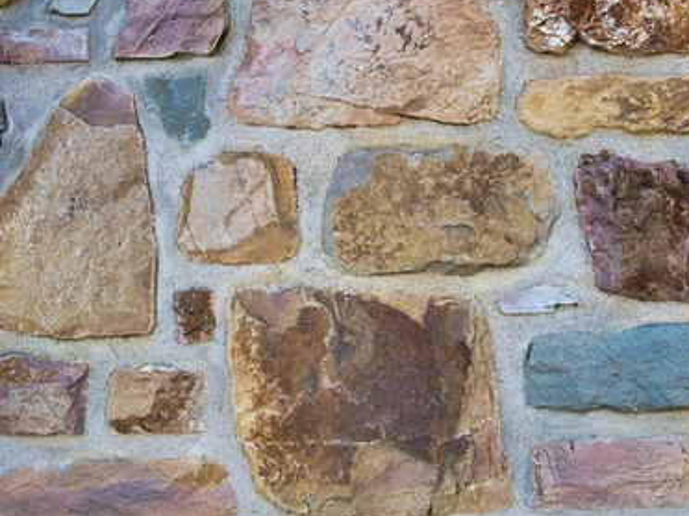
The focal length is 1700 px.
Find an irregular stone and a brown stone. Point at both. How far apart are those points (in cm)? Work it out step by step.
Irregular stone: at (684, 368), depth ≈ 215.5 cm
Brown stone: at (369, 50), depth ≈ 215.7 cm
Offset in the image plane ≈ 56.9 cm
Depth offset = 215.7 - 215.5 = 0.2 cm
Straight-line distance = √(offset in the image plane² + depth offset²) = √(56.9² + 0.2²) = 56.9 cm
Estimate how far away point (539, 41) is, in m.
2.16
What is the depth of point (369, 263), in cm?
214.6
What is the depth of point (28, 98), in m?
2.19
